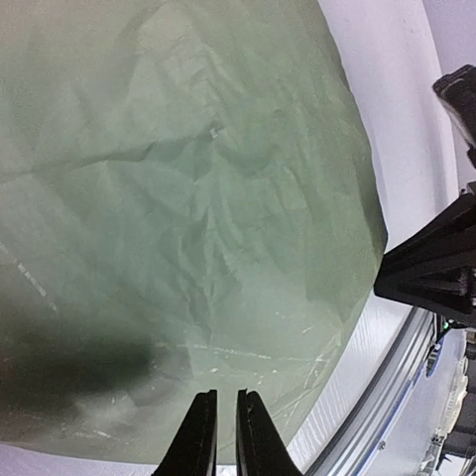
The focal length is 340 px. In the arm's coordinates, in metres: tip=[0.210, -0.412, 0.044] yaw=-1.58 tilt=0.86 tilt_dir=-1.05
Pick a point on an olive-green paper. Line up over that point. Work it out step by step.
Olive-green paper: pixel (155, 232)
Going straight down, the gripper lands at: (157, 361)
Error right in the image ≈ 0.001 m
Error up in the image ≈ 0.050 m
Image right, in the arm's axes = (cos(yaw), sin(yaw)) = (cos(-1.58), sin(-1.58)) = (-0.009, -1.000)
Image up, in the arm's axes = (-sin(yaw), cos(yaw)) = (1.000, -0.009)
Move = error right * image right + error up * image up = 0.001 * (-0.009, -1.000) + 0.050 * (1.000, -0.009) = (0.050, -0.001) m
Target = tip + move = (0.210, -0.412) + (0.050, -0.001) = (0.260, -0.413) m
Distance to move = sqrt(0.050^2 + (-0.001)^2) = 0.050 m
Already lined up (within 0.02 m)? 0.050 >= 0.02, so no
